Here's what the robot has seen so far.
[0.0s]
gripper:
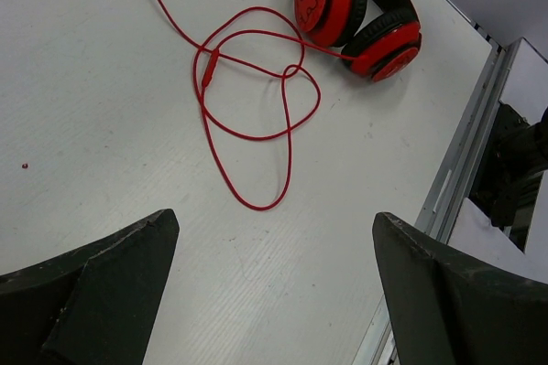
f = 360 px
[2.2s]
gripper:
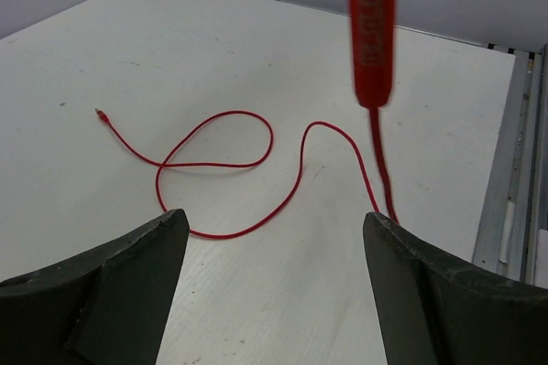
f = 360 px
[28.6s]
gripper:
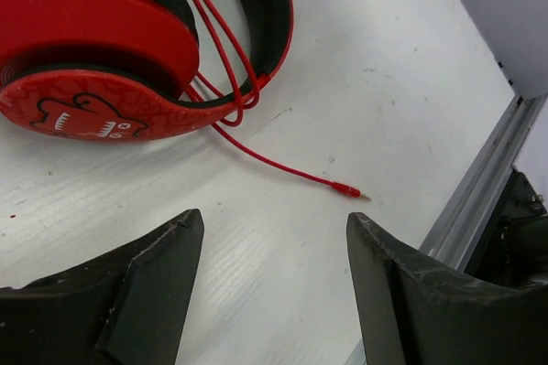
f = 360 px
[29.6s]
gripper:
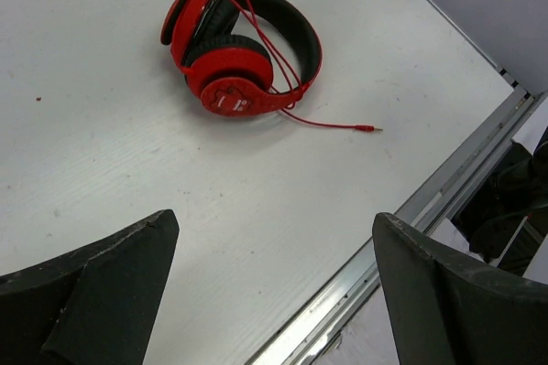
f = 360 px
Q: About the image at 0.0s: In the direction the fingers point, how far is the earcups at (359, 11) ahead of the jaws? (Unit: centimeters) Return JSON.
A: {"value_cm": 29.1}
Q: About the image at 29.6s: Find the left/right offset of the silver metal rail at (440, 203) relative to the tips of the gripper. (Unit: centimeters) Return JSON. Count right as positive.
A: {"right_cm": 20.0}
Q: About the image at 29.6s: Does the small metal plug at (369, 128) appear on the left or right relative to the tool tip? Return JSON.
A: {"value": "right"}
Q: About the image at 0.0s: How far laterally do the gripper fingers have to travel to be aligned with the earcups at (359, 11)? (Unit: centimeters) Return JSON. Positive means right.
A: {"right_cm": 8.0}
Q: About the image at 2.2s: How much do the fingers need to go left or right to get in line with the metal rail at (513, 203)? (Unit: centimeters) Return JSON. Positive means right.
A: {"right_cm": 22.9}
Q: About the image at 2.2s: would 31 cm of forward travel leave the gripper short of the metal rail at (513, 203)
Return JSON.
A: {"value": false}
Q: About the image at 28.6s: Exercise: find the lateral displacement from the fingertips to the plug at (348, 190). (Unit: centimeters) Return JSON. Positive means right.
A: {"right_cm": 5.1}
